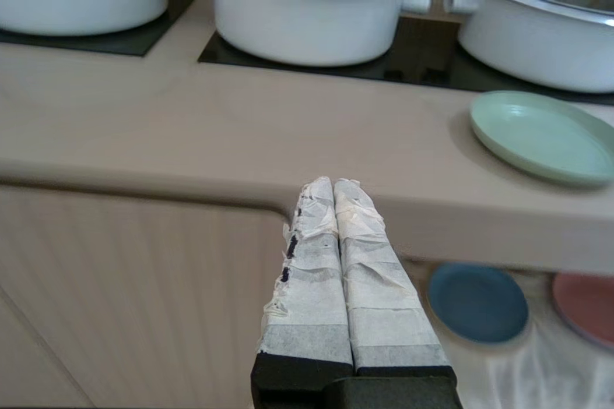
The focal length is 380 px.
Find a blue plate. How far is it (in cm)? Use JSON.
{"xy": [475, 295], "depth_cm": 77.6}
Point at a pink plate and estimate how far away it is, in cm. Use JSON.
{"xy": [607, 306], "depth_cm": 76.5}
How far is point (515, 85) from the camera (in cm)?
61.3
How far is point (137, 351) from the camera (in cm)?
61.4
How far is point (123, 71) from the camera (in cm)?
53.2
